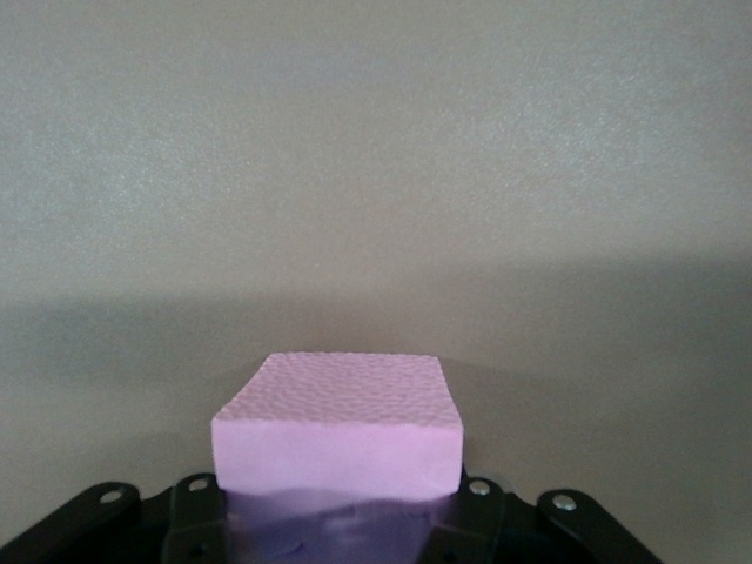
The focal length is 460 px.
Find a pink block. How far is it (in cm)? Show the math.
Position in the image: (337, 430)
Opposite edges: (212, 423), (463, 428)
Size in pixels = sqrt((463 - 212)^2 + (428 - 423)^2) = 251 px
Physical size: about 5.8 cm
Depth = focal length * physical size / size in pixels = 460 * 5.8 / 251 = 10.6 cm
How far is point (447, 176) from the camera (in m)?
0.154
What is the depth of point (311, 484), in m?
0.108
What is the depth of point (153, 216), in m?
0.157
